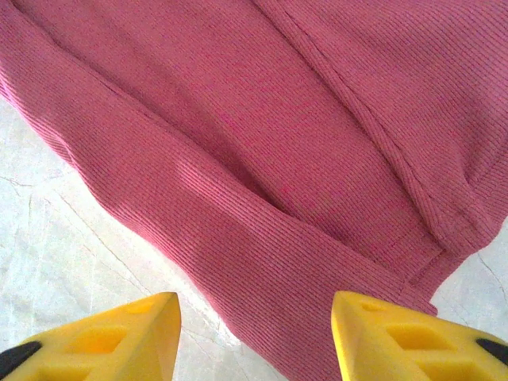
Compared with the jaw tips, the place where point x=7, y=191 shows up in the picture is higher.
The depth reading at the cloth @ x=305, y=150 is 15.5 centimetres.
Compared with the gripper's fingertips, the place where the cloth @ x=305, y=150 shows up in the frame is higher.
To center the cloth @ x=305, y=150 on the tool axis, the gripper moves 2.6 centimetres right and 2.2 centimetres up.
